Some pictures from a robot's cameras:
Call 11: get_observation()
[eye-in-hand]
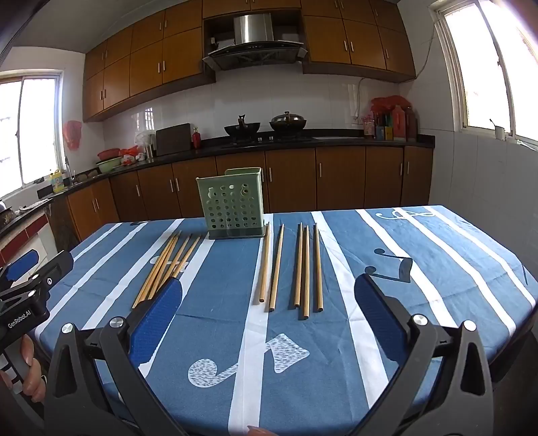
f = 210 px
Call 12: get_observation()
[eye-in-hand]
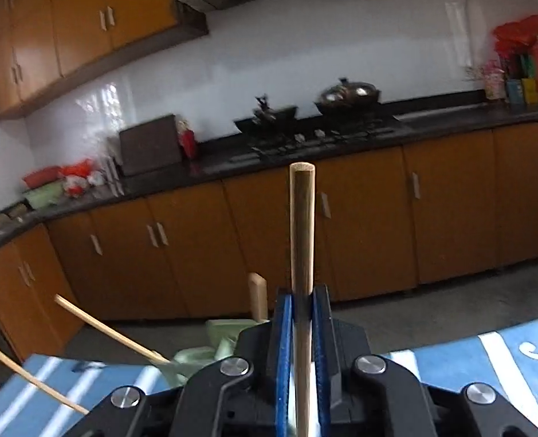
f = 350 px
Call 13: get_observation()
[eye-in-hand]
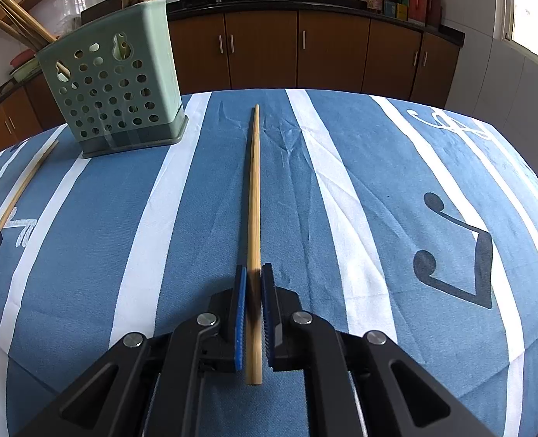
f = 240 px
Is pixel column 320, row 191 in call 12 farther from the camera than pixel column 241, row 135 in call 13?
Yes

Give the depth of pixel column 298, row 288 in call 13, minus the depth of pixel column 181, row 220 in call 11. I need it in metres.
-0.46

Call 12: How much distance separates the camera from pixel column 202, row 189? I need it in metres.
1.53

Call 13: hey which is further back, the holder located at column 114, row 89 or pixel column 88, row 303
holder located at column 114, row 89

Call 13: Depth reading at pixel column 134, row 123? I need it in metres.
0.20

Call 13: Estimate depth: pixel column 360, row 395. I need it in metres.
0.05

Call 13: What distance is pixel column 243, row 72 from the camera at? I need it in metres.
1.15

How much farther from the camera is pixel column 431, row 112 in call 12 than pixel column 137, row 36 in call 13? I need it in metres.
1.60

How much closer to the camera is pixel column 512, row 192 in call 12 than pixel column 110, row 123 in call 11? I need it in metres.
0.60

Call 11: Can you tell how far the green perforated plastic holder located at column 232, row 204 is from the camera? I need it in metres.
0.43

